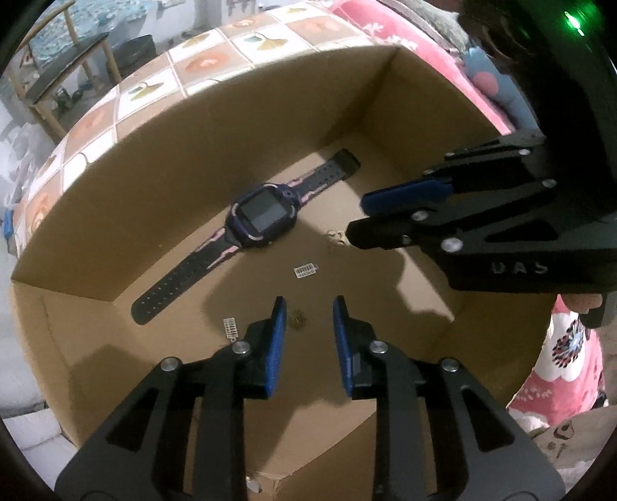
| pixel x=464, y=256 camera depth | 6.4 centimetres |
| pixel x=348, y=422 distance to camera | 15.4 centimetres |
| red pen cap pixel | no red pen cap visible |
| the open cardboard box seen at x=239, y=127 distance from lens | 12.0 centimetres |
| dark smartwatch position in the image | x=266, y=218 |
